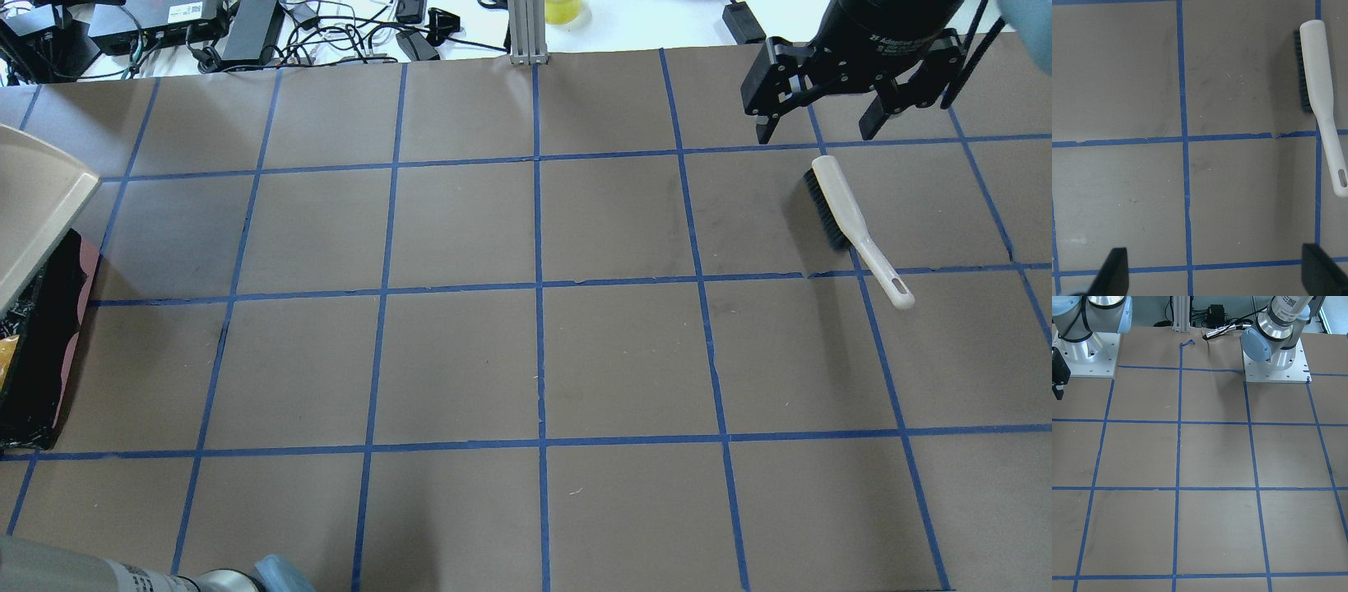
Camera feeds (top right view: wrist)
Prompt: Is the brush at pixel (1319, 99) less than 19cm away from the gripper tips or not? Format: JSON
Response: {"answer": false}

